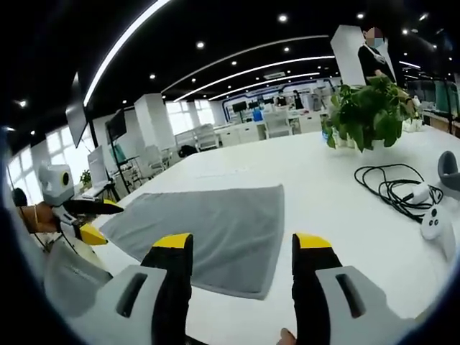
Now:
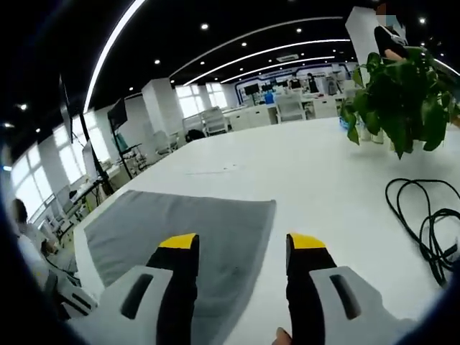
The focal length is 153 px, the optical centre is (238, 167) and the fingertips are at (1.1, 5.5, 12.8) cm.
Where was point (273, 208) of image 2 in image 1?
[282, 189]
